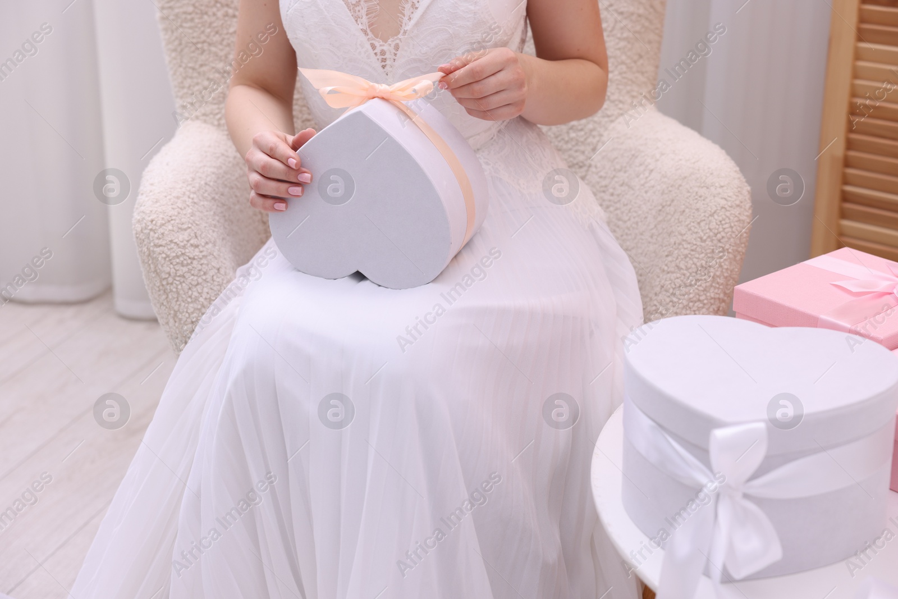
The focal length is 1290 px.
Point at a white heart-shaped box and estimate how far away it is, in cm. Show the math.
Position in the image: (380, 199)
Endpoints: (281, 251), (471, 150)
Span in the image = sqrt((471 - 281)**2 + (251 - 150)**2) = 215 px
Physical span ~ 20.0 cm
Distance from the camera = focal length * physical span / span in the image = 1290 * 20.0 / 215 = 120.0 cm
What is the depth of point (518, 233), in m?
1.327
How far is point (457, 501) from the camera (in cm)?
114.3
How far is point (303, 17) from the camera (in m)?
1.342
